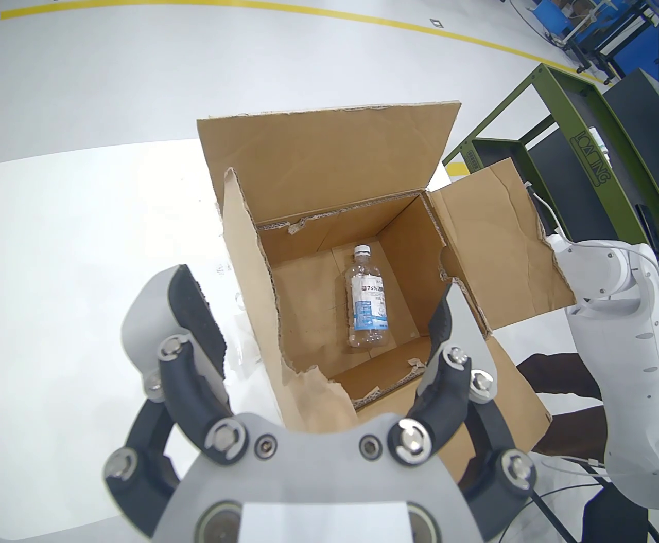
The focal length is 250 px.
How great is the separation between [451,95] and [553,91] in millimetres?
1469

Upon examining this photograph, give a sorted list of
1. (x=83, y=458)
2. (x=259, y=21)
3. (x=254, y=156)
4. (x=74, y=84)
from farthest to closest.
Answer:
(x=259, y=21) → (x=74, y=84) → (x=83, y=458) → (x=254, y=156)

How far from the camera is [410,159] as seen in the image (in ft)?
1.05

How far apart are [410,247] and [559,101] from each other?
28.97 inches

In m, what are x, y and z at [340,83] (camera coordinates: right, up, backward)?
(0.124, 1.210, -1.519)

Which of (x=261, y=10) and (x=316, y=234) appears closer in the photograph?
(x=316, y=234)

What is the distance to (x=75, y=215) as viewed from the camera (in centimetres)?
38.5

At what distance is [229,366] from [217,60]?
1.68 metres

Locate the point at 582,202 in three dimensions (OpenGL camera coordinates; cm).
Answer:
(115.2, 31.5, -100.0)

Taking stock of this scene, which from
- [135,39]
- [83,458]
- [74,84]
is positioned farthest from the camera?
[135,39]

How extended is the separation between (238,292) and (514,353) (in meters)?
1.54

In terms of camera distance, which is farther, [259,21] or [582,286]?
[259,21]

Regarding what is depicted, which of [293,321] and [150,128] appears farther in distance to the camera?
[150,128]

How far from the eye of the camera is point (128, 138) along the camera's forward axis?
105.1 cm

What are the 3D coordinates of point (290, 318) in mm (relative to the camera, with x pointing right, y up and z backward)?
(-54, -77, -430)

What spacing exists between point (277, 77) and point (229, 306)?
5.070 feet

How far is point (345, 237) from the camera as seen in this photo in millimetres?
457

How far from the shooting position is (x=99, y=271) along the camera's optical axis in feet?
1.23

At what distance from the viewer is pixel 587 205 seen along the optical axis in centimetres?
97.9

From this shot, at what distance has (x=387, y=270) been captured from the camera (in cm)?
50.3

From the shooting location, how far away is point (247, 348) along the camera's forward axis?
402 mm

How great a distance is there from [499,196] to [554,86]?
66.3 cm

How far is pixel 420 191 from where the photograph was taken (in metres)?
0.38
